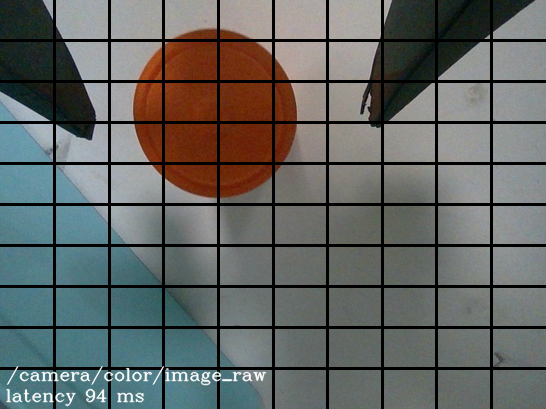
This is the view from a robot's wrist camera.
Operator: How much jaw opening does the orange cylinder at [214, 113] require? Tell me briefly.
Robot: The orange cylinder at [214, 113] is approximately 1.7 in in width.
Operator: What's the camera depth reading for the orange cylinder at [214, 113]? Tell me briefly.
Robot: The distance from the camera to the orange cylinder at [214, 113] is 3.5 in.
